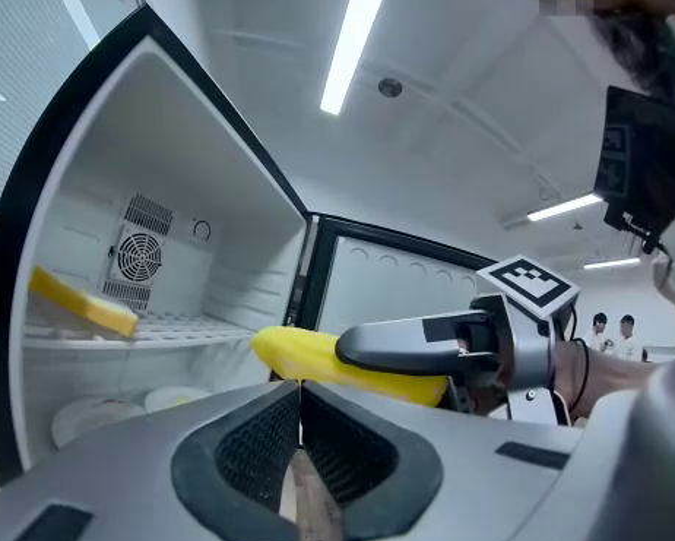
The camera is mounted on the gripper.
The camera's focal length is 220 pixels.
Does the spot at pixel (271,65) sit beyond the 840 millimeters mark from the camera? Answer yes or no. yes
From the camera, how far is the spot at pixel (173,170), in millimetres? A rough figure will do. 247
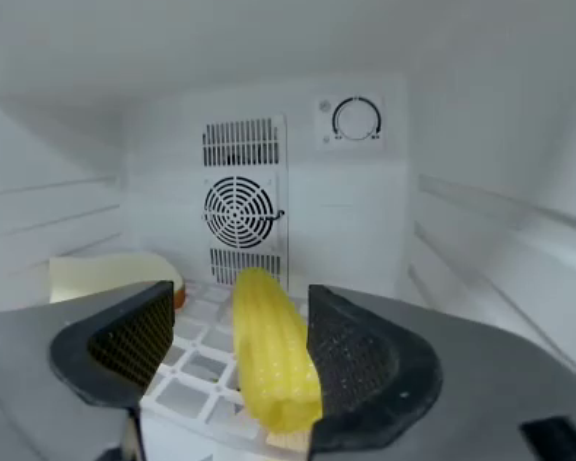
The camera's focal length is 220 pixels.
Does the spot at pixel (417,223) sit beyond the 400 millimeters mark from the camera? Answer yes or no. no
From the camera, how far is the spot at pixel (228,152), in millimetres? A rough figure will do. 217
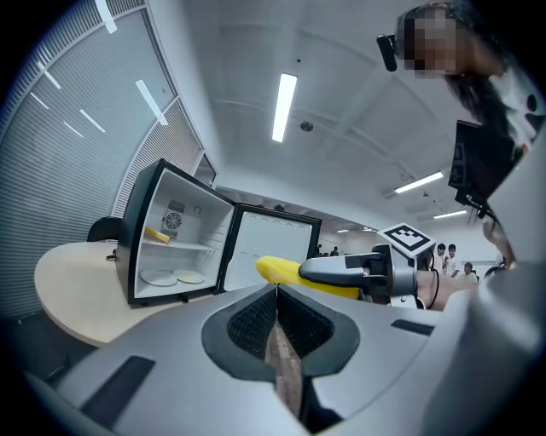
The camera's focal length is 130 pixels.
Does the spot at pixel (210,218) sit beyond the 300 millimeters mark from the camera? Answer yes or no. yes
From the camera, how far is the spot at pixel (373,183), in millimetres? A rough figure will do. 3491
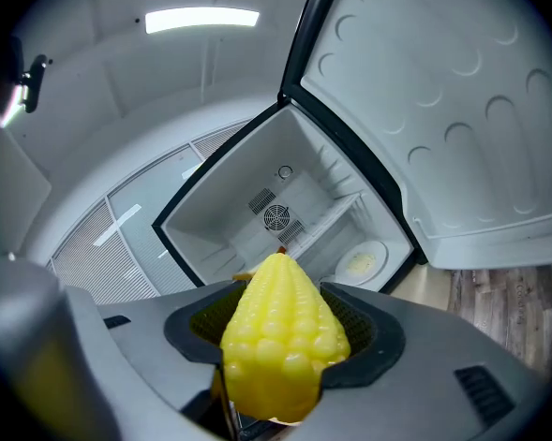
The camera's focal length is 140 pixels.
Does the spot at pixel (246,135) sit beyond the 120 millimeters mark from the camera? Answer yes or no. yes
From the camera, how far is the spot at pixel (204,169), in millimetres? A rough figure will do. 248
